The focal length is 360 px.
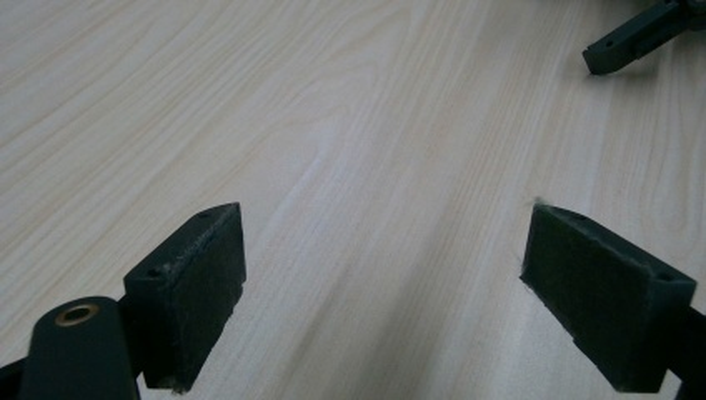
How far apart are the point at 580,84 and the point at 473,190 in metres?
0.101

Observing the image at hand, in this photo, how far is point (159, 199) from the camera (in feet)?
0.534

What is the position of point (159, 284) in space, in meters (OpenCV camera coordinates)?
(-0.034, 0.015, 0.063)

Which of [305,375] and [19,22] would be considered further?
[19,22]

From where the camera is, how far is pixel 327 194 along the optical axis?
0.165 m

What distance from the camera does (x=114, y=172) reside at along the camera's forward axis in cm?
17.0

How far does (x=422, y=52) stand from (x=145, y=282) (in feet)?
0.650

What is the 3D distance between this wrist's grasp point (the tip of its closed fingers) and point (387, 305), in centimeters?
4.3

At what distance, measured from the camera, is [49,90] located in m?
0.198

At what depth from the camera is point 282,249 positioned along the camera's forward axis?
5.97 inches

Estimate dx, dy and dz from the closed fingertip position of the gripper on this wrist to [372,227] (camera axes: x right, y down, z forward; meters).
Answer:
(-0.001, 0.004, 0.043)

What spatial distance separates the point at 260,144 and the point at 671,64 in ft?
0.790

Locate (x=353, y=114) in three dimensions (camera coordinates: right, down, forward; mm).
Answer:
(0, -45, 189)

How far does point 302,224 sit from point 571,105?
158 mm

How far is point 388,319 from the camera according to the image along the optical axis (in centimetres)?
13.8

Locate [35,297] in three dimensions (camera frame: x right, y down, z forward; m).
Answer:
(-0.125, 0.038, 0.141)

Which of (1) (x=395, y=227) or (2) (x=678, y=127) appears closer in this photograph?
(1) (x=395, y=227)

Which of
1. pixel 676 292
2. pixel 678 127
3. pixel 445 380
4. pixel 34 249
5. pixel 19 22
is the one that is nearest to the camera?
pixel 676 292

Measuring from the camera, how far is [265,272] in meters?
0.147

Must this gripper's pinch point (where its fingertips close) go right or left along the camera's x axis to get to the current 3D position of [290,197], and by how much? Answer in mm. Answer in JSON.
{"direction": "left", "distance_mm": 38}

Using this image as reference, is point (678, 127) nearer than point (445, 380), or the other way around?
point (445, 380)

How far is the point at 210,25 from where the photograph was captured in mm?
226

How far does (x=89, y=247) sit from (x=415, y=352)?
14.0 cm

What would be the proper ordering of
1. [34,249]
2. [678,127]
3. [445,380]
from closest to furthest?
1. [445,380]
2. [34,249]
3. [678,127]

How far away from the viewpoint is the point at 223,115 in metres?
0.188

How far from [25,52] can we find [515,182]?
28.5 cm

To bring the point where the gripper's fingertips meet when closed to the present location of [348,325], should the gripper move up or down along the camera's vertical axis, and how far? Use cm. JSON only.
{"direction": "down", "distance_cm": 4.0}
